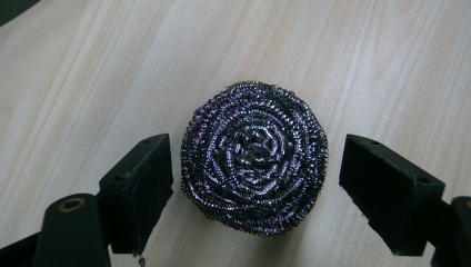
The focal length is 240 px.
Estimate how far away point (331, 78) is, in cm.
13.1
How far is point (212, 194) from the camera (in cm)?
8.5
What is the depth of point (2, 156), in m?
0.119
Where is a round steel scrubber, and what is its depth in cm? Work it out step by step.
Location: (253, 155)
Edges: (228, 224), (280, 88)
Apparent span = sqrt((280 - 228)^2 + (224 - 88)^2) = 146 px
Real span: about 5.6 cm
Depth = focal length * real span / apparent span = 240 * 5.6 / 146 = 9.2 cm
